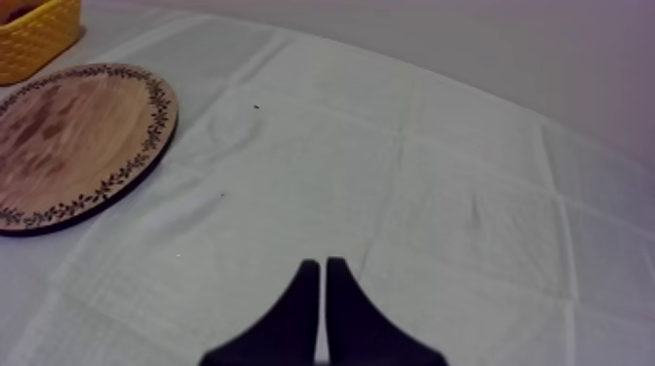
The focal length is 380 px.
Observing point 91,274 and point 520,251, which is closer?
point 91,274

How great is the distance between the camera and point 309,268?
4.23 inches

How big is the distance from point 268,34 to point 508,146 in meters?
0.395

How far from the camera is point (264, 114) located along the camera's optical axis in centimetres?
41.5

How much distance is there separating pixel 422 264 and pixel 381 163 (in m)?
0.124

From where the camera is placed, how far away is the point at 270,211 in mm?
324

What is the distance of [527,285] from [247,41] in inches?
19.39

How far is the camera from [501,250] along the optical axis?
350 mm

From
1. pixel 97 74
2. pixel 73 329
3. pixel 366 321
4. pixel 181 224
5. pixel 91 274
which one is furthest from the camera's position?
pixel 97 74

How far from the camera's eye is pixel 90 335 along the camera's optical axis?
209 millimetres

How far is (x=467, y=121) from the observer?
0.501 metres

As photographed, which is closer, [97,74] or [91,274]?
[91,274]

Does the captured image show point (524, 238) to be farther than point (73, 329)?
Yes

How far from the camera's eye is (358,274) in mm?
300

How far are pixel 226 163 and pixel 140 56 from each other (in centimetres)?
24.7

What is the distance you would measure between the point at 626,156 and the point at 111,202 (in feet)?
2.639

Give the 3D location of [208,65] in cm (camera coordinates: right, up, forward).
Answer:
(-17.2, 15.7, 46.2)

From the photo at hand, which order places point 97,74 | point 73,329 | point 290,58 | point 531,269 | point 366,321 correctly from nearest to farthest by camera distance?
point 366,321, point 73,329, point 531,269, point 97,74, point 290,58

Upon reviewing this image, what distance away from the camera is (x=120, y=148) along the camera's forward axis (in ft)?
1.064

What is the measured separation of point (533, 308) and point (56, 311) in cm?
40.4

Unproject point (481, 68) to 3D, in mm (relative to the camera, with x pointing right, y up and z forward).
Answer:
(229, 187, 560)

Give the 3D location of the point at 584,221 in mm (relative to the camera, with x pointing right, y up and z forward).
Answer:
(315, -47, 411)

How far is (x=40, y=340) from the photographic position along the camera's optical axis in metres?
0.190
